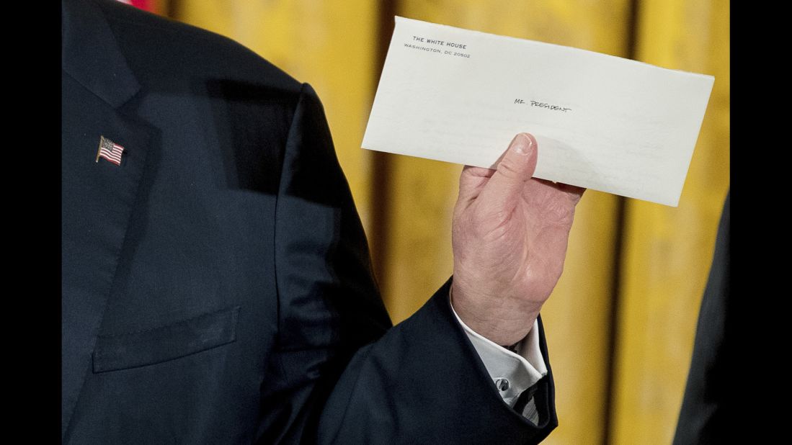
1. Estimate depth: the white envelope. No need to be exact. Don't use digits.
Thirty inches.
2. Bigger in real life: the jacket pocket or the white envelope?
The white envelope.
